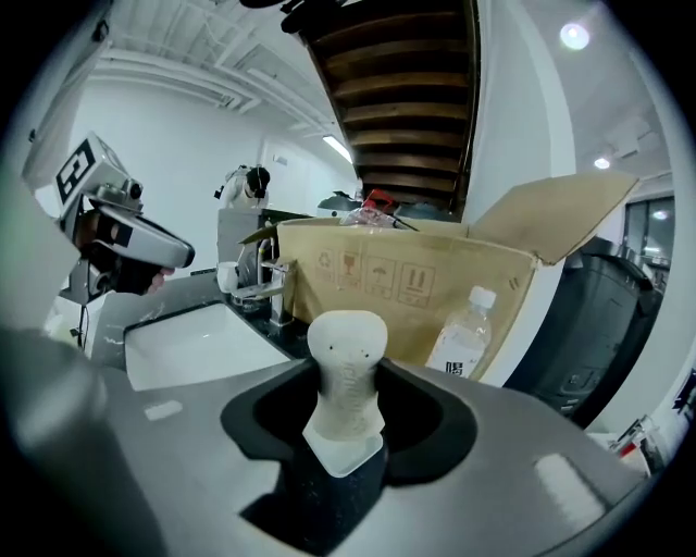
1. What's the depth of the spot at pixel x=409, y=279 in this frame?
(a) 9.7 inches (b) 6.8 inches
a
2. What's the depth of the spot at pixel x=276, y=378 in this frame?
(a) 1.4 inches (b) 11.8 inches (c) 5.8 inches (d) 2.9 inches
d
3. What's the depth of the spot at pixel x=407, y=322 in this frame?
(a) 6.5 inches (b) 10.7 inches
b
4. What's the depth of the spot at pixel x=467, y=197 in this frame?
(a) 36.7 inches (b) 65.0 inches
b
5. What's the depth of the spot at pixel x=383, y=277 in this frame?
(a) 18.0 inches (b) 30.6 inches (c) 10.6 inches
c
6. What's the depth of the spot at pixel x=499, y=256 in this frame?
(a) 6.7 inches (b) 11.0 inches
a
